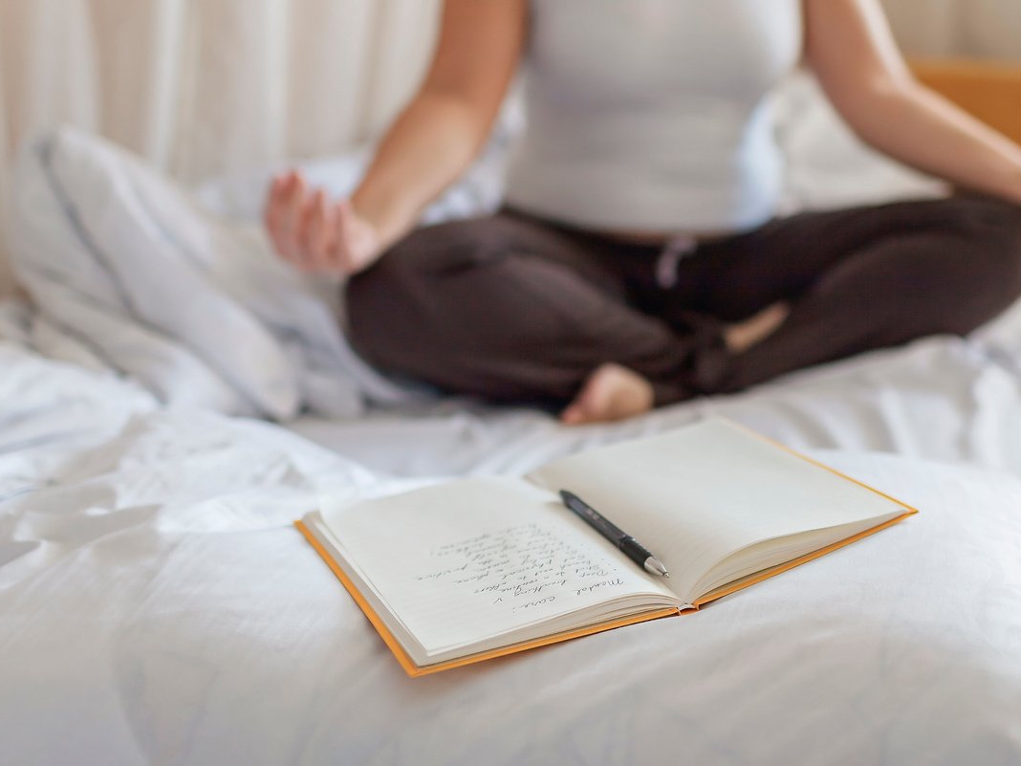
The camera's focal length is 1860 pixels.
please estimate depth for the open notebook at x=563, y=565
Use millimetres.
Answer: It's about 903 millimetres away.
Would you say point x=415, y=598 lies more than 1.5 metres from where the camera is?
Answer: no
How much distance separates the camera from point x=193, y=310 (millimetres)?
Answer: It's about 1362 millimetres away.
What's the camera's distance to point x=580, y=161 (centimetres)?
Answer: Estimated at 149.7 centimetres.
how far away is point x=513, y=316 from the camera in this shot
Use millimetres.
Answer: It's roughly 1372 millimetres from the lens.
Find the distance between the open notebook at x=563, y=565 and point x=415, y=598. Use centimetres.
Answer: ~7.4 centimetres
